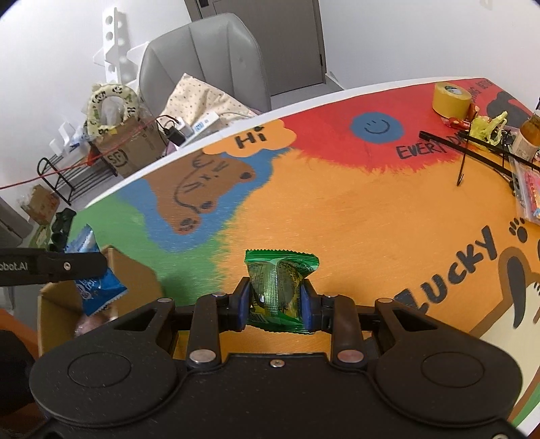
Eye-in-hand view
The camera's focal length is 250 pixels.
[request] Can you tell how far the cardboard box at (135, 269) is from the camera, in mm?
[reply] 234mm
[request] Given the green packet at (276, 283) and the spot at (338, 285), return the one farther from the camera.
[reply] The spot at (338, 285)
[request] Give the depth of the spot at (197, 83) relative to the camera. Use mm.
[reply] 800mm
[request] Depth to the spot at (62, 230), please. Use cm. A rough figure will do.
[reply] 148cm
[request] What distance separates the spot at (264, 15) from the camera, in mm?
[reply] 1316mm
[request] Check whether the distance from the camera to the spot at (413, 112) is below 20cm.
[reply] No
